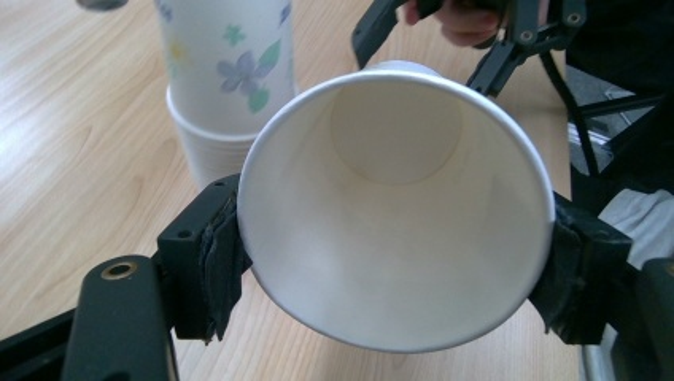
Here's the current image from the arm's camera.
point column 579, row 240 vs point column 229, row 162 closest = Point column 579, row 240.
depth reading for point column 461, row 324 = 8.6 centimetres.
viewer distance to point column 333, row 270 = 10.2 centimetres.
